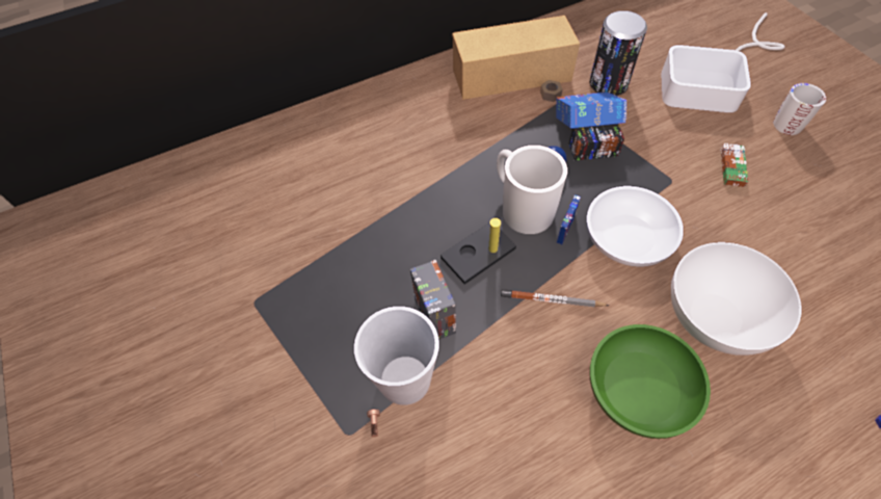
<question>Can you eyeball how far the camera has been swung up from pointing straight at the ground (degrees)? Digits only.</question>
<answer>33</answer>
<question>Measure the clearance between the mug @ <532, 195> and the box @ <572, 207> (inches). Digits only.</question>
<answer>0.6</answer>
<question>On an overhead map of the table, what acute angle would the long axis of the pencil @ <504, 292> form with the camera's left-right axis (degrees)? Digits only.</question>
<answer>8</answer>
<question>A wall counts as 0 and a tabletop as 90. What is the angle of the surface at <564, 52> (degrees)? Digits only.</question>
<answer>0</answer>
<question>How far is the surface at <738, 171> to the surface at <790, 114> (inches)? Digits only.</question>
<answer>5.2</answer>
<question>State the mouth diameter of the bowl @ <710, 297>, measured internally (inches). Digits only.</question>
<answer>5.5</answer>
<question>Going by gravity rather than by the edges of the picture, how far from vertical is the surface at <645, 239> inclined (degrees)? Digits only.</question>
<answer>90</answer>
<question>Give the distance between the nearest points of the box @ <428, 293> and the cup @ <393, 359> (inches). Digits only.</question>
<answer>0.7</answer>
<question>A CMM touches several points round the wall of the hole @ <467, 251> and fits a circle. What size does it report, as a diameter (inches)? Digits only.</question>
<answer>0.9</answer>
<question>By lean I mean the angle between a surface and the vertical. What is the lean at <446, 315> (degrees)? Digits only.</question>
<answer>0</answer>
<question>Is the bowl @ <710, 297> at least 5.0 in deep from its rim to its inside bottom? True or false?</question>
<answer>false</answer>
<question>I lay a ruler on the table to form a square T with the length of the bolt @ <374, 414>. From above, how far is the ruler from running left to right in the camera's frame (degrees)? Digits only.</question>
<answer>5</answer>
